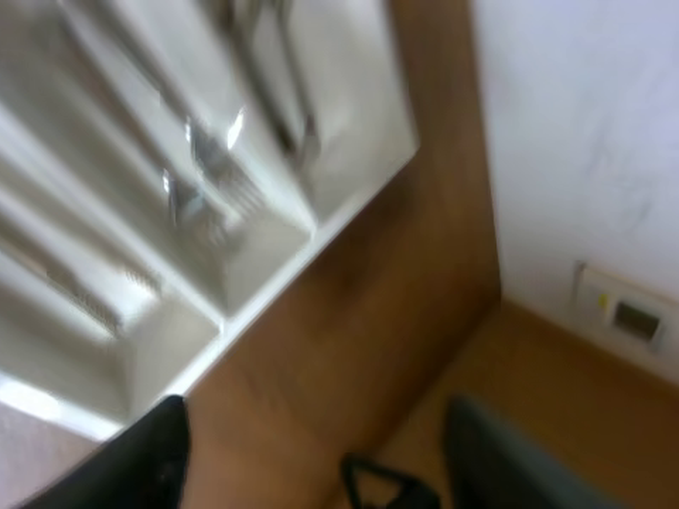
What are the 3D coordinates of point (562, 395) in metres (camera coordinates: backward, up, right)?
(-0.781, -0.236, 0.372)

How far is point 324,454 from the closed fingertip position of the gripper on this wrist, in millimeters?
604

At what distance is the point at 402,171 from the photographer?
19.33 inches

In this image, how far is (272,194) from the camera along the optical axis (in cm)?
35.1

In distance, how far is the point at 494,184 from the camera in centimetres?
65.9

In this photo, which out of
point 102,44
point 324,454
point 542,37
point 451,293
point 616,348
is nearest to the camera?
point 102,44

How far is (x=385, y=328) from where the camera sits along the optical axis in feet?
2.01

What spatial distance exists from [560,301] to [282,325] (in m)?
0.53

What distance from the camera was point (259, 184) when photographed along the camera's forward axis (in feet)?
1.14

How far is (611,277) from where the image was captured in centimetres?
64.5

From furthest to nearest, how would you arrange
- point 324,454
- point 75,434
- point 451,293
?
point 451,293 → point 324,454 → point 75,434

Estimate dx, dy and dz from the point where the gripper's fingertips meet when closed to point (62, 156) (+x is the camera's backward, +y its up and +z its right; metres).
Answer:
(-0.131, 0.084, -0.136)

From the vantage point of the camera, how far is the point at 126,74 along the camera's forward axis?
0.844ft

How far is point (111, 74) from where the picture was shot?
252 millimetres

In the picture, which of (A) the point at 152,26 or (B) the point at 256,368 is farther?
(B) the point at 256,368

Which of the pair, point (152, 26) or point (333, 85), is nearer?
point (152, 26)

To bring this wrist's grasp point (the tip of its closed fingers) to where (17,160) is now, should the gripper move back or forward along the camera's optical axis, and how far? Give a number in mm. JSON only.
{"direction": "forward", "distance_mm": 135}

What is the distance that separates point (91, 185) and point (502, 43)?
42.2 cm

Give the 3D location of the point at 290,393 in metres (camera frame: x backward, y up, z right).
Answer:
(-0.521, -0.159, -0.056)

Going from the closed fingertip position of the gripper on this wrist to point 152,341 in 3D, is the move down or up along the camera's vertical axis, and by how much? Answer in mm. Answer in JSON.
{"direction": "down", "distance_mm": 31}

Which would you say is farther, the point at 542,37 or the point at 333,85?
the point at 542,37

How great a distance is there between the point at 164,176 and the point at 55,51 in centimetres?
9.2

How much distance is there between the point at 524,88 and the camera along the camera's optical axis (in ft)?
1.65

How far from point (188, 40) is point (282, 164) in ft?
0.34

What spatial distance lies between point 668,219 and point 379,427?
19.39 inches

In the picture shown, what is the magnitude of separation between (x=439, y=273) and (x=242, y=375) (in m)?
0.33

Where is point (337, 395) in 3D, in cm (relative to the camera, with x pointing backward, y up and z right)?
(-60.1, -18.4, -0.4)
